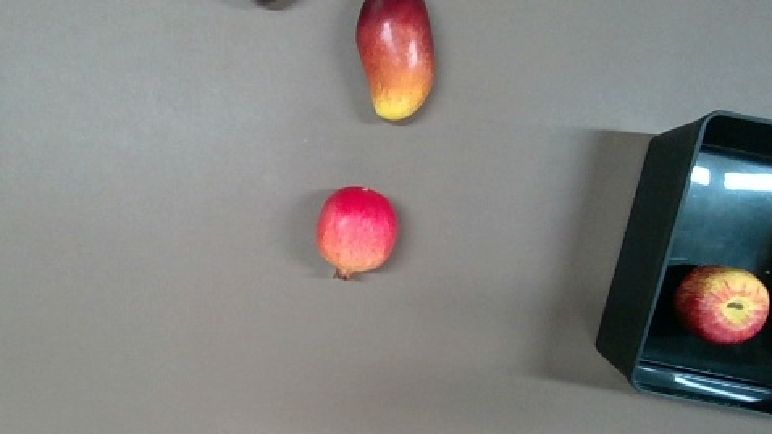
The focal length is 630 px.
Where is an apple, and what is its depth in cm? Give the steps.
Location: (724, 305)
Opposite edges: (722, 267), (722, 344)
Apparent size = 344 - 267 = 77 px
True size ~ 7.1 cm
Depth = focal length * true size / apparent size = 630 * 7.1 / 77 = 58.1 cm
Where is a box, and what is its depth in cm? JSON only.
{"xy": [643, 260], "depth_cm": 56.3}
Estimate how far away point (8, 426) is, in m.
0.668
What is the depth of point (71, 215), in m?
0.628
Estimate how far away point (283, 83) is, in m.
0.602
